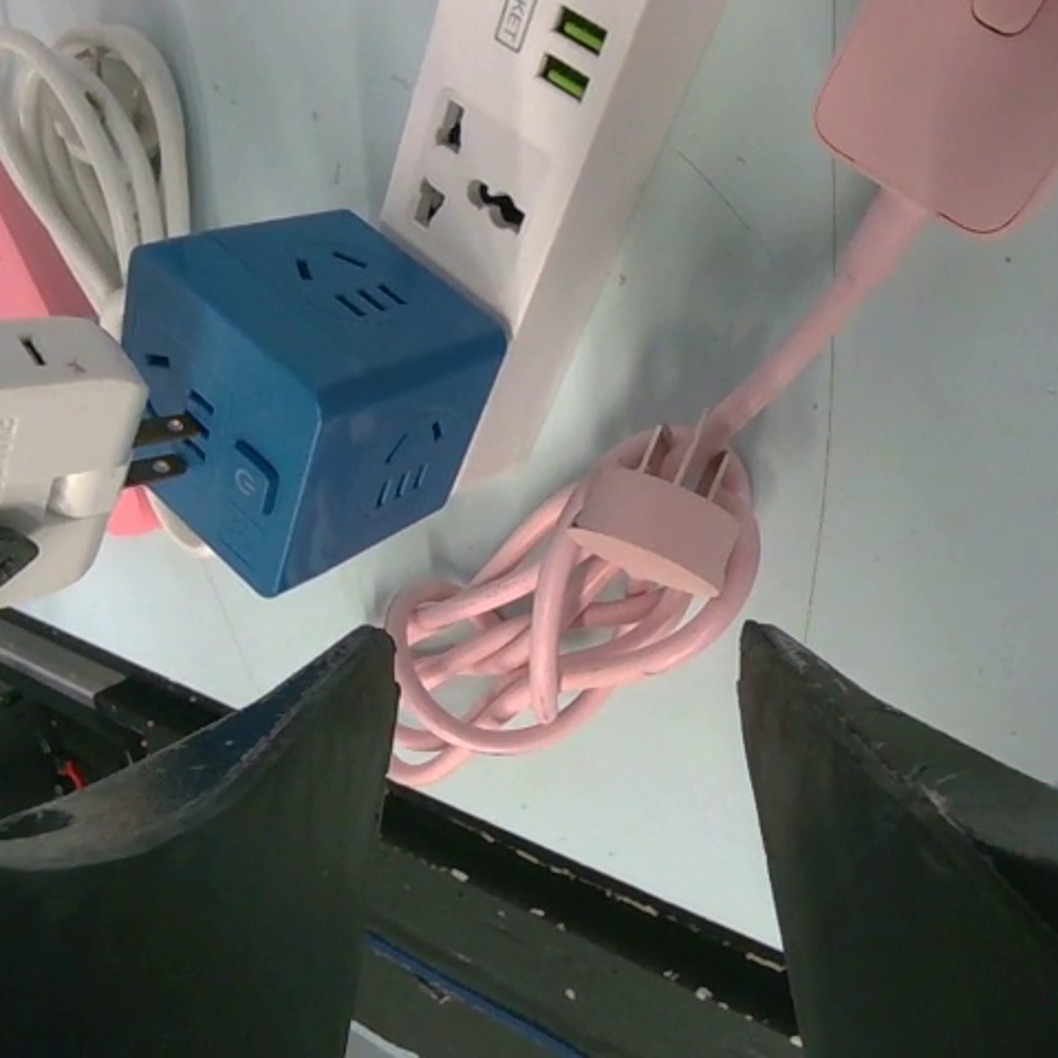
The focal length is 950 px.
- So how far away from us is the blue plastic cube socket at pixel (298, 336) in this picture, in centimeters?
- about 18.7 cm
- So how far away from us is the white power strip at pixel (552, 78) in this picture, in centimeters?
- about 19.8 cm
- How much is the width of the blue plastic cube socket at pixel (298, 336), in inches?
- about 2.7 in
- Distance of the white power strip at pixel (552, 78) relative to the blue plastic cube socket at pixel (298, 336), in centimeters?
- about 7.6 cm
